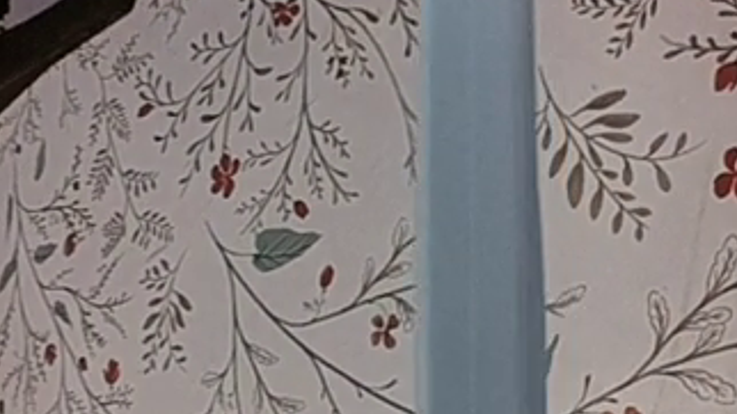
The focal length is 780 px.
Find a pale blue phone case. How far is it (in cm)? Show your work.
Pixel: (484, 355)
Opposite edges: (419, 252), (540, 254)
Span in the image = √((540 − 419)² + (254 − 252)²) = 121 px
True span ≈ 1.1 cm
Distance = focal length × true span / span in the image = 780 × 1.1 / 121 = 7.1 cm
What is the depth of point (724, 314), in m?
0.203
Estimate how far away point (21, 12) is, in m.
0.469
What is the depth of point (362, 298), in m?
0.262
